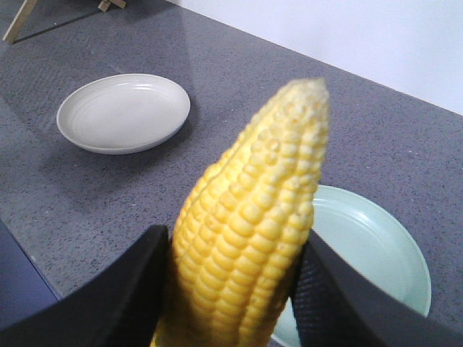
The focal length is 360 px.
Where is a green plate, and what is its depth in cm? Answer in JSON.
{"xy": [362, 246], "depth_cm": 39.3}
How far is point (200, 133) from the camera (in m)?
0.566
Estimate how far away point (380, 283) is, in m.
0.367
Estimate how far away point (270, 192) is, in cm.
9.3
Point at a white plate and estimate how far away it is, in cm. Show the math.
Pixel: (122, 112)
Endpoints: (57, 126), (190, 102)
Size in pixels = √((190 − 57)² + (126 − 102)²) = 135 px
True size ≈ 20.3 cm
Depth = focal length × true size ÷ size in pixels = 360 × 20.3 ÷ 135 = 54.1 cm
